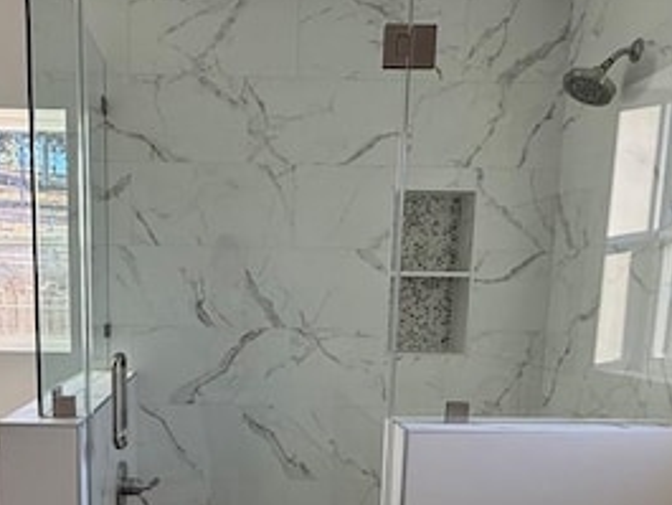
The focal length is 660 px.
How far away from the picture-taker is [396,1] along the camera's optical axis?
229 centimetres

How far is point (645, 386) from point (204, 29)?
1.92 m

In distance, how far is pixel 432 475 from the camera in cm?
165

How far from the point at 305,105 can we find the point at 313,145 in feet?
0.47

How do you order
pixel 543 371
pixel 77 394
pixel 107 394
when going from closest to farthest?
pixel 77 394
pixel 107 394
pixel 543 371

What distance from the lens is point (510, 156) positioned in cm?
250

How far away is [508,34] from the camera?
8.09 feet

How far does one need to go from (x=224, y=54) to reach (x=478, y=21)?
0.87 m

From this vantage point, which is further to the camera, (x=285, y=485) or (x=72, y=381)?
(x=285, y=485)

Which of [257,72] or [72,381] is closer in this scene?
[72,381]

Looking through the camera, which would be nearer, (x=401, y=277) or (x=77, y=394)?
(x=77, y=394)

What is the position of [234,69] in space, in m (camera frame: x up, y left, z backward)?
(0.64, 0.40, -2.56)

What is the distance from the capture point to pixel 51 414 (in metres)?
1.52

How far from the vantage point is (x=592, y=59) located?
8.34 ft

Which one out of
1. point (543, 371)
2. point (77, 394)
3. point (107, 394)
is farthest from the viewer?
point (543, 371)

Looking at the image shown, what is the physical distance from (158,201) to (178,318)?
44 centimetres

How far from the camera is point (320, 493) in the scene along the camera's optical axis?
2466 mm

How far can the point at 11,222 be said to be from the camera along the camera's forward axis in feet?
8.43

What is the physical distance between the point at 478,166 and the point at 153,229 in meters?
1.17

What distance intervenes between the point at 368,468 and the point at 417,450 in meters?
0.66

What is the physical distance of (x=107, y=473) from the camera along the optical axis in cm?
182

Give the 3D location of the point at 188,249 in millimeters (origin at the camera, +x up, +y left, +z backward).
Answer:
(-6, 568, -2475)

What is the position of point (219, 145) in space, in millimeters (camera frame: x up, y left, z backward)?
(368, 452, -2522)
